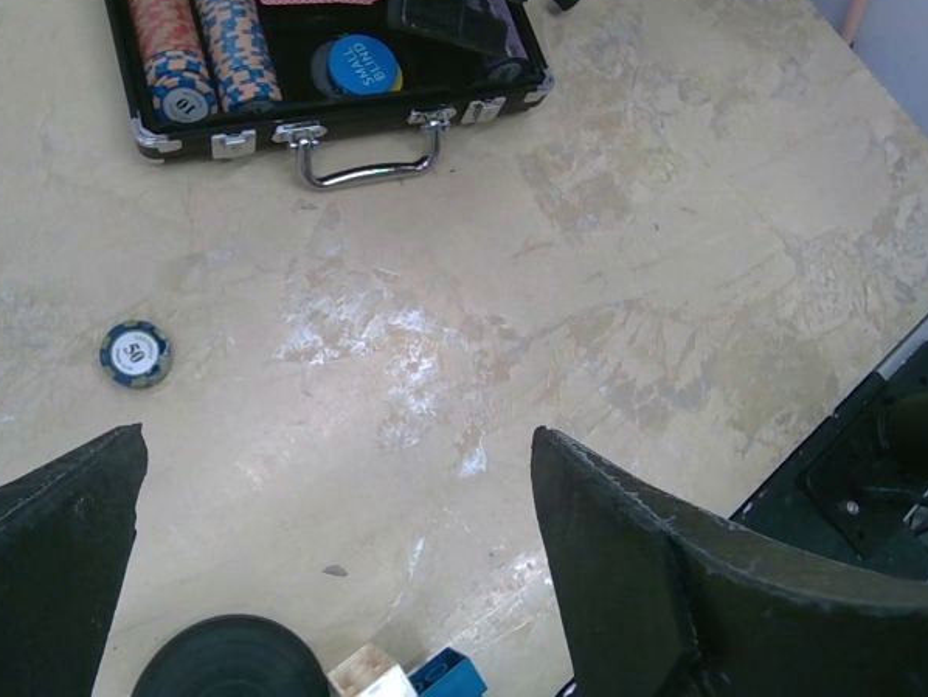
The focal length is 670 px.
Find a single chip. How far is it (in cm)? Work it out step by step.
Position in the image: (135, 353)
Endpoints: (100, 354), (169, 354)
Apparent size = 169 - 100 = 69 px
Real size ≈ 4.0 cm
Distance from the camera = focal length × real size / apparent size = 670 × 4.0 / 69 = 38.8 cm
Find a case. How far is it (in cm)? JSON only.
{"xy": [258, 138], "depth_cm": 43.4}
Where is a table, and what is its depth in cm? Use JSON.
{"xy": [668, 261], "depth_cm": 51.2}
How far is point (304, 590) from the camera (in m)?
0.389
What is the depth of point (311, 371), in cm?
42.7
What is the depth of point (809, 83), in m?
0.604
